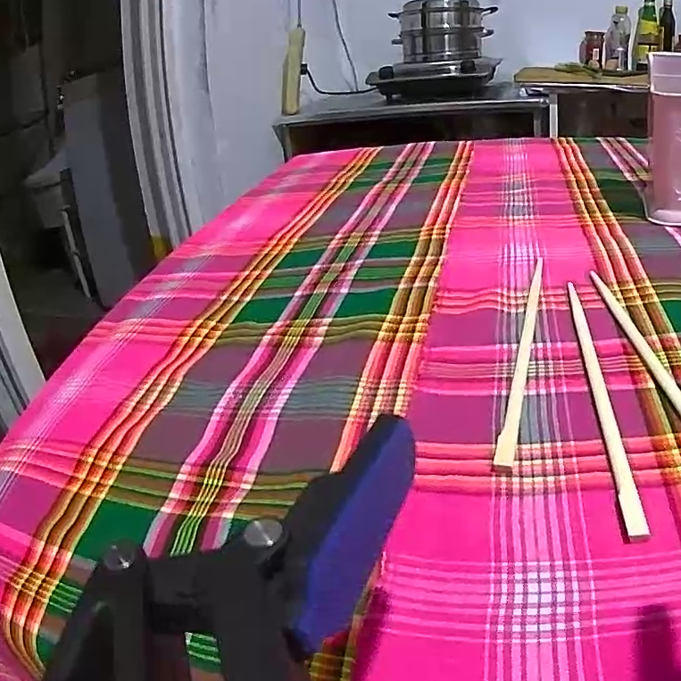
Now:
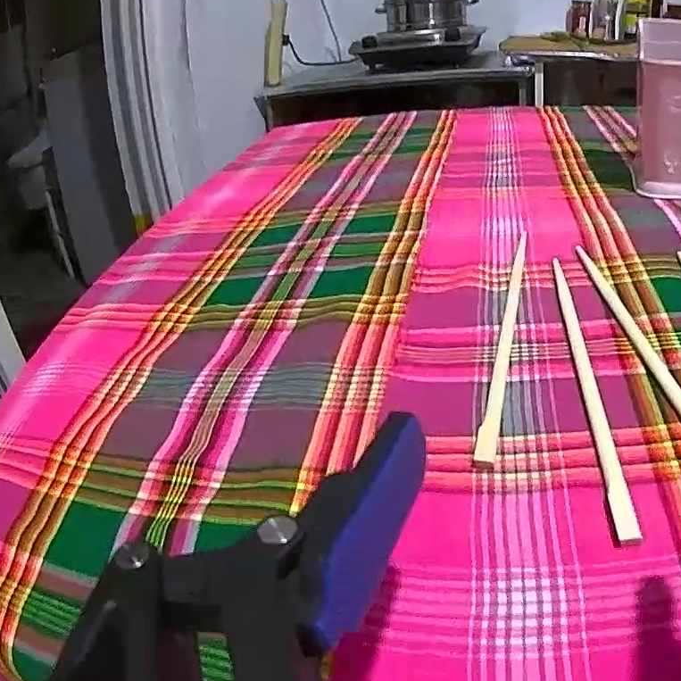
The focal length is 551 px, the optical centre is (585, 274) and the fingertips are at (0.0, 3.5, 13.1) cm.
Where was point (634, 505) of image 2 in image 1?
[643, 506]
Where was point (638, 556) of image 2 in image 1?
[646, 551]
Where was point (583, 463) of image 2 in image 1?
[595, 468]
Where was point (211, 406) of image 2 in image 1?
[241, 415]
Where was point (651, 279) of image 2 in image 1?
[661, 302]
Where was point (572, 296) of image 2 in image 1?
[586, 317]
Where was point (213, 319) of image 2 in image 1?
[241, 336]
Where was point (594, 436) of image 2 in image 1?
[606, 443]
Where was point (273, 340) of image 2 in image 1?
[301, 356]
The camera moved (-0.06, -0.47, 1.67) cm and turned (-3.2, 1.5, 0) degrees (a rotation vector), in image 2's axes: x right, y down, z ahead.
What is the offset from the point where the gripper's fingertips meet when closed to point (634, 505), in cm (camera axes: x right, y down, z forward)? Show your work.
In image 1: (643, 506)
Lens distortion: large, but it has little effect on this depth
Without the rotation = (643, 506) rotated by (3.2, -1.5, 0) degrees = (627, 470)
Parallax in y = 470 - 505 = -35 px
Pixels from centre = 470 - 274 = 196 px
Depth = (focal length * move down - pixels from centre * move ahead) / parallax = (551 * (-0.47) - 196 * 1.67) / (-35) = (-258.97 - 327.32) / (-35) = -586.29 / (-35) = 16.8 cm
Right of the camera: about 1.6 cm
Down from the camera: about 7.5 cm
From the fingertips = (right, down, depth) - fingertips = (1.6, 7.5, 16.8) - (0.0, 3.5, 13.1) = (1.6, 4.0, 3.7) cm
Between the fingers? no
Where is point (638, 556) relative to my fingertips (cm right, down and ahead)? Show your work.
In image 1: (646, 551)
Lens distortion: large, but it has little effect on this depth
Without the rotation = (646, 551) rotated by (3.2, -1.5, 0) degrees = (630, 513)
Parallax in y = 513 - 556 = -43 px
Pixels from centre = 513 - 274 = 239 px
Depth = (focal length * move down - pixels from centre * move ahead) / parallax = (551 * (-0.47) - 239 * 1.67) / (-43) = (-258.97 - 399.13) / (-43) = -658.1 / (-43) = 15.3 cm
Right of the camera: about 1.6 cm
Down from the camera: about 8.7 cm
From the fingertips = (right, down, depth) - fingertips = (1.6, 8.7, 15.3) - (0.0, 3.5, 13.1) = (1.6, 5.2, 2.2) cm
Between the fingers? no
